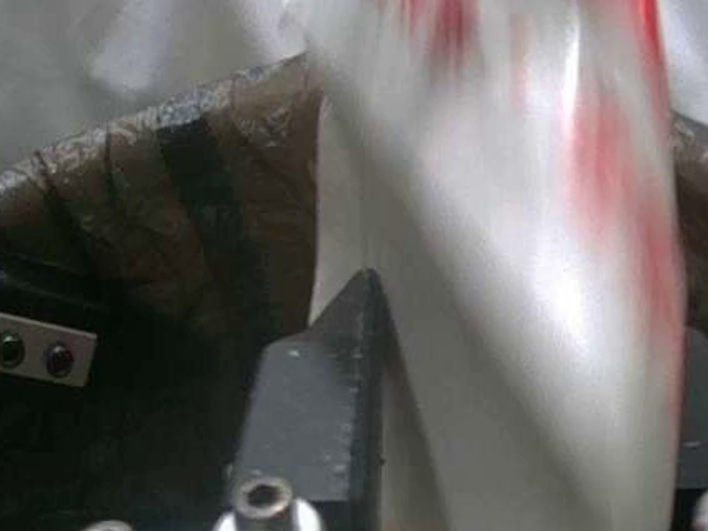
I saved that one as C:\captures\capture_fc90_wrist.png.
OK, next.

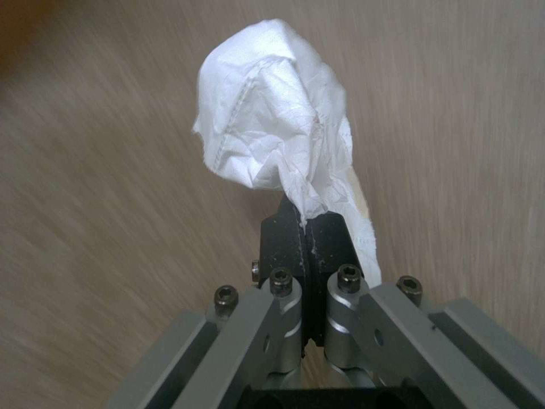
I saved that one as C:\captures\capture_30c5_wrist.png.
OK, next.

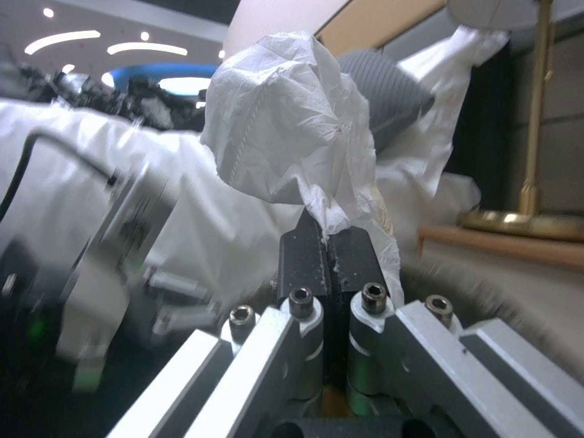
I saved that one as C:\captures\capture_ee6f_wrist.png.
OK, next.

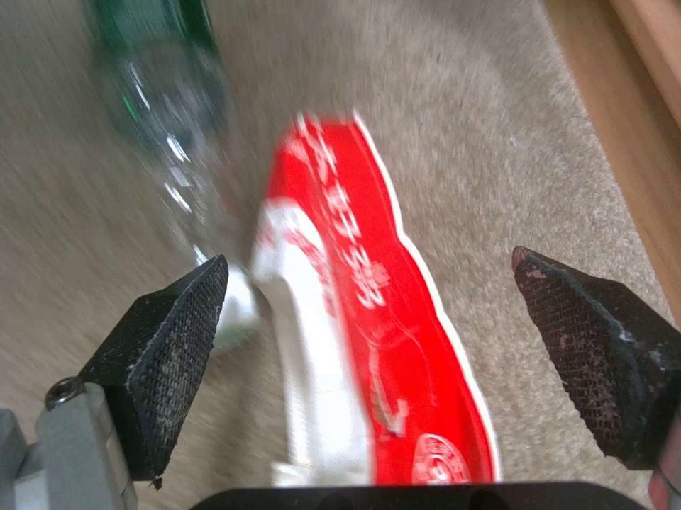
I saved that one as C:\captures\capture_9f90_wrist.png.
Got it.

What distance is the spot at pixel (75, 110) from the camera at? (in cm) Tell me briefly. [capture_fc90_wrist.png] 31.4 cm or so.
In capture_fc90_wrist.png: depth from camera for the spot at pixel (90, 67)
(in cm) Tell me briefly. 31.1 cm or so.
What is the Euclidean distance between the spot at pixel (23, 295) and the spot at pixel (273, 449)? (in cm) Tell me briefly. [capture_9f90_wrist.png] Best guess: 13.3 cm.
